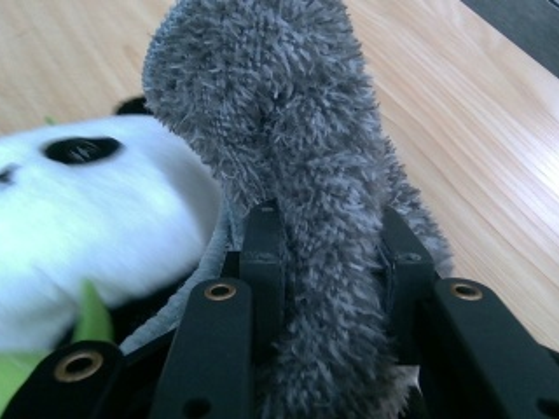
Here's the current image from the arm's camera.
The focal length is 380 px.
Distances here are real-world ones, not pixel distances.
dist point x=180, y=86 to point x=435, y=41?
about 26.7 cm

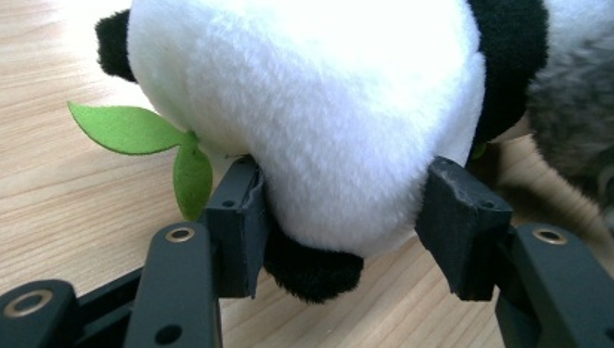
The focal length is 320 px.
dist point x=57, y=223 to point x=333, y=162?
about 12.1 cm

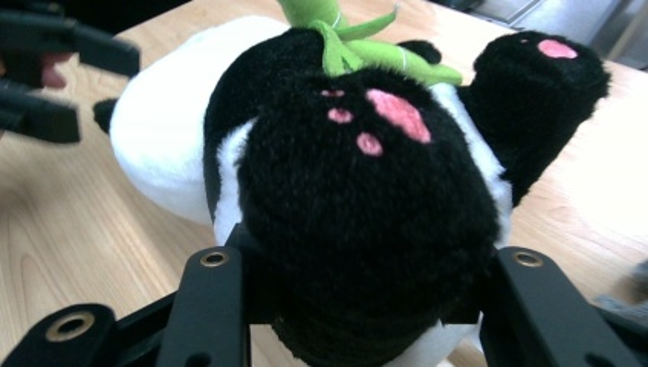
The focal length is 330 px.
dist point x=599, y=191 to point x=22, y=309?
about 38.9 cm

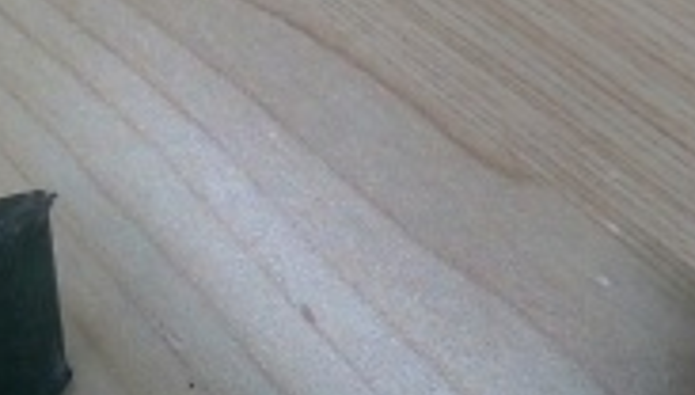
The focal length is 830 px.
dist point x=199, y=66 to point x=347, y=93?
about 2.2 cm

